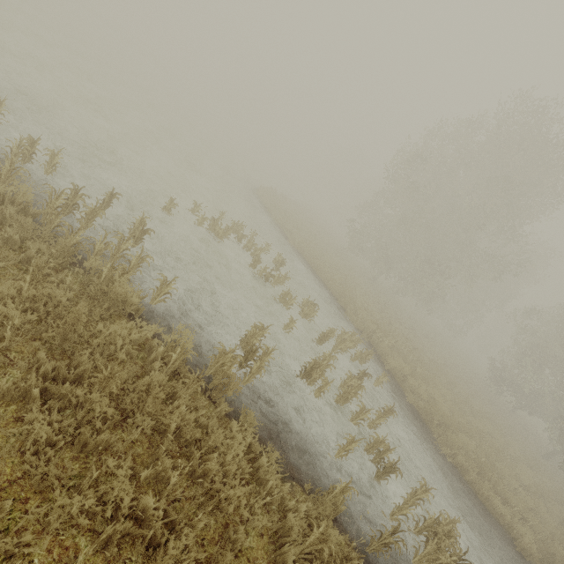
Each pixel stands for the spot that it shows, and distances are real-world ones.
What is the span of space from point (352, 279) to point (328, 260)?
2.92m

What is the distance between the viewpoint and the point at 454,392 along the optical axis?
1656 cm

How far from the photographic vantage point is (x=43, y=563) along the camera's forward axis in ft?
7.95

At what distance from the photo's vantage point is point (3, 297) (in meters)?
3.42

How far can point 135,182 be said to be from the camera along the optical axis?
1009 cm

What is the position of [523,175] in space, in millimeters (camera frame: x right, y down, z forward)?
(17920, -7867, 20891)

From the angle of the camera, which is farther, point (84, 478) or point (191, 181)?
point (191, 181)

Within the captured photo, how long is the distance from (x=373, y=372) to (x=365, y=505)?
20.4ft

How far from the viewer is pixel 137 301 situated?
4648 millimetres

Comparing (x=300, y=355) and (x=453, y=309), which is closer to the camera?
(x=300, y=355)

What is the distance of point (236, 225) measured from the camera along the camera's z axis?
1228 cm

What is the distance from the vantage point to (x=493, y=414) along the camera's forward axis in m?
19.2

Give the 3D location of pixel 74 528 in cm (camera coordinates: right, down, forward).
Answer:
(-186, 220, 252)

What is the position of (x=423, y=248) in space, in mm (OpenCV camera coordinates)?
(12923, -3100, 25766)

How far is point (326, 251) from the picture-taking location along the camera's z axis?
22797 mm

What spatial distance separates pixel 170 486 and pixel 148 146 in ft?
51.5

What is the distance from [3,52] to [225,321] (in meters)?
13.9

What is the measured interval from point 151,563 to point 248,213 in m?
16.5

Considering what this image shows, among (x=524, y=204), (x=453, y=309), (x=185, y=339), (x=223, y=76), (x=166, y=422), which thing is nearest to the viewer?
(x=166, y=422)

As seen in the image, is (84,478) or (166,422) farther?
(166,422)

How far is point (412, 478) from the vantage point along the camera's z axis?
7668 mm

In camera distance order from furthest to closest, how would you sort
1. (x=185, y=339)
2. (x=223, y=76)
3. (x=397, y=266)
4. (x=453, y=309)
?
(x=223, y=76) → (x=453, y=309) → (x=397, y=266) → (x=185, y=339)

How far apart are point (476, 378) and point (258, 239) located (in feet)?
85.6
